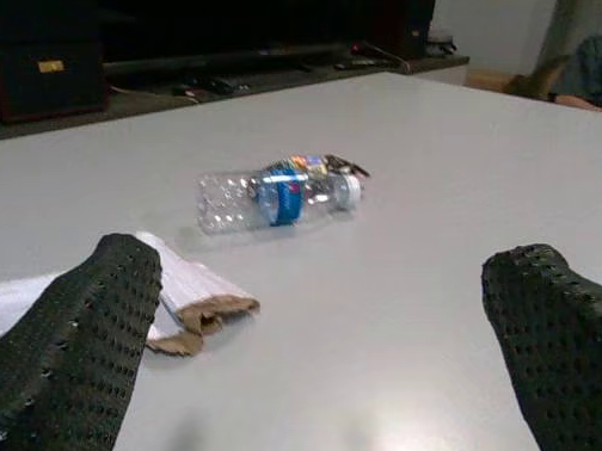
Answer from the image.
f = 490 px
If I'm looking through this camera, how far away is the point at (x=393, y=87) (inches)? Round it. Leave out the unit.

38

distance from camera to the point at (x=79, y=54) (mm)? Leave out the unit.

981

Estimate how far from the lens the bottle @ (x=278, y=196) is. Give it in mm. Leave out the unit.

393

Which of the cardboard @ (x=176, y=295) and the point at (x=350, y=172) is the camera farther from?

point at (x=350, y=172)

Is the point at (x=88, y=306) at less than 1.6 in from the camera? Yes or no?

no

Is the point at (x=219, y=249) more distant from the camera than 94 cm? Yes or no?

no

